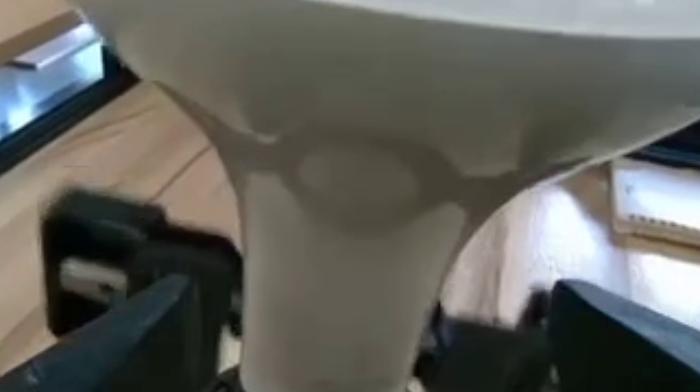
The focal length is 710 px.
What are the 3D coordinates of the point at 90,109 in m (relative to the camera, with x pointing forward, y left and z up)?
(0.708, 0.270, 0.089)

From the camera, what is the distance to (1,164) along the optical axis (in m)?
0.587

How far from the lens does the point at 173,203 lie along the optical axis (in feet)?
1.903

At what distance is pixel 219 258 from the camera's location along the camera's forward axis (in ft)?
0.642

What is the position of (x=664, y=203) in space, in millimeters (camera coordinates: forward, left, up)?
(636, -271, -6)

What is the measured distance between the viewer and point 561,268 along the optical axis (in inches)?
22.15

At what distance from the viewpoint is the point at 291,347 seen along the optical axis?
4.93 inches

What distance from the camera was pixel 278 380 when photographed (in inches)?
5.23

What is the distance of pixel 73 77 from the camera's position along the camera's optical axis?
28.68 inches

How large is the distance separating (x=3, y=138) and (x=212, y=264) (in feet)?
1.634

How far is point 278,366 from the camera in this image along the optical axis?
0.130 m

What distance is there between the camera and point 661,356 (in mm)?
76

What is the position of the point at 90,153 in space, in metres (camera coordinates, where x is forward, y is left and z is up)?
(0.636, 0.242, 0.040)
